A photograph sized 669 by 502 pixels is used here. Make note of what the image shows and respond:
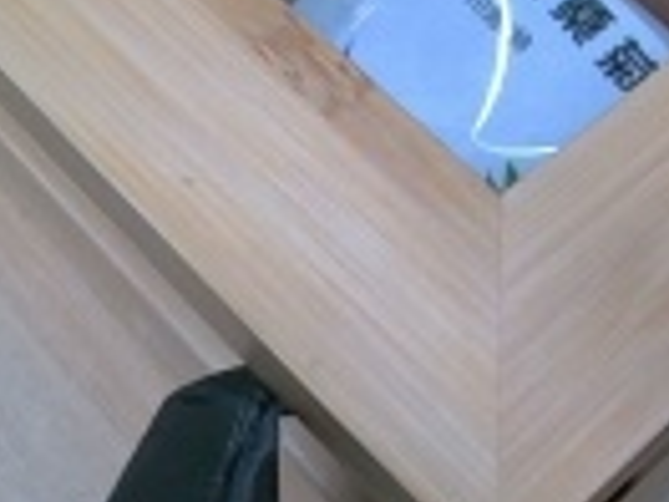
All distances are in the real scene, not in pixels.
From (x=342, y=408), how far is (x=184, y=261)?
19mm

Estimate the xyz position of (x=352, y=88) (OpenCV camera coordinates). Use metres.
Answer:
(0.002, -0.015, 0.104)

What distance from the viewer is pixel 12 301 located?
0.695ft

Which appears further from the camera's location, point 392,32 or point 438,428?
point 392,32

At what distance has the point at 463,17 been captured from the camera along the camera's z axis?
0.15m

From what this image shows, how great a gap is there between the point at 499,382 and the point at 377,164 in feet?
0.07

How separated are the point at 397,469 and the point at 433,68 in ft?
0.23

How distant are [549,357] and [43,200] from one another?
151 mm

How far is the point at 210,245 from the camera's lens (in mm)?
96

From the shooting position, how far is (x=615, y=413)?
8.8cm

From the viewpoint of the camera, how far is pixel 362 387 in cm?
9.0

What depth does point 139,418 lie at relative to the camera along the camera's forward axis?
0.20m

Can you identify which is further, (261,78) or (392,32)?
(392,32)

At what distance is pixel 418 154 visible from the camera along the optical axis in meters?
0.10

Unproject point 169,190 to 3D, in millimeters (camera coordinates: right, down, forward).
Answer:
(-14, -5, 98)

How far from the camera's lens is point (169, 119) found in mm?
102

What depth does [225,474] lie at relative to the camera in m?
0.08

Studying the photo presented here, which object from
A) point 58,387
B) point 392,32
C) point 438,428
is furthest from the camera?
point 58,387

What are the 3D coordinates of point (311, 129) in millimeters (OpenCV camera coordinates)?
(-2, -11, 101)

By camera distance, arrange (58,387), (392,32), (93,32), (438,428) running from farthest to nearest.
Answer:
(58,387) > (392,32) > (93,32) > (438,428)

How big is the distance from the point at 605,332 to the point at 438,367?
0.01 m
